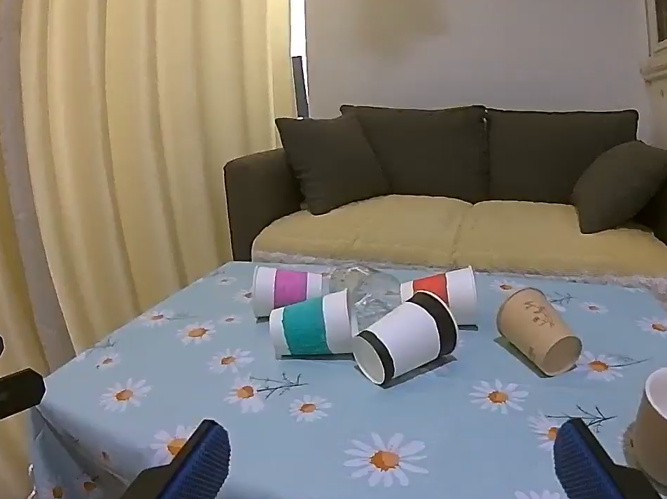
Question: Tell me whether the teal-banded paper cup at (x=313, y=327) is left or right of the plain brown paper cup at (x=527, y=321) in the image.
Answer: left

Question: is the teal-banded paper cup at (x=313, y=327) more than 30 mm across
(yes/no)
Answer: yes

